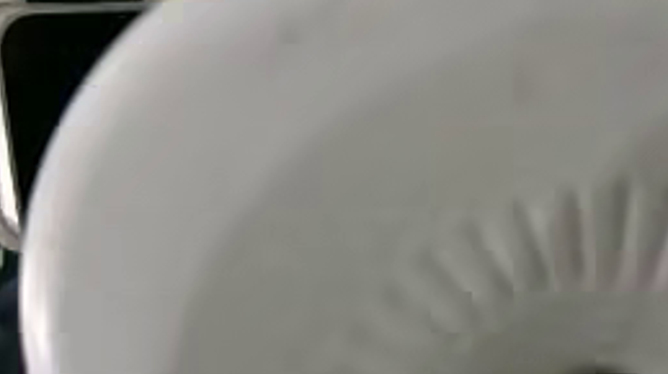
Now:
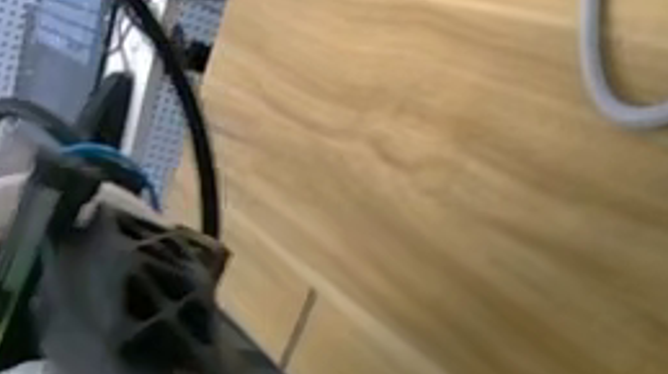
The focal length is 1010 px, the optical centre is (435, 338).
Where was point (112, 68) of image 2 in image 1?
out of view
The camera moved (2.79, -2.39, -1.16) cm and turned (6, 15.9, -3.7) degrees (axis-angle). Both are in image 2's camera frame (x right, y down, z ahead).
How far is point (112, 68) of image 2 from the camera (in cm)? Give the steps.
Match in image 1: out of view, so can't triangulate
Depth by eye ~ 92.6 cm
